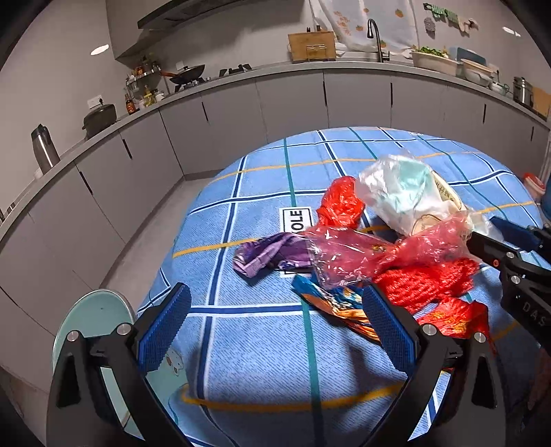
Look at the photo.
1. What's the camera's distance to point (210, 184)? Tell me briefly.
Roughly 34.9 cm.
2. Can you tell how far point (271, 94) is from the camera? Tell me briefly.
The depth is 117.3 cm.
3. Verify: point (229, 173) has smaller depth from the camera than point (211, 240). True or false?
false
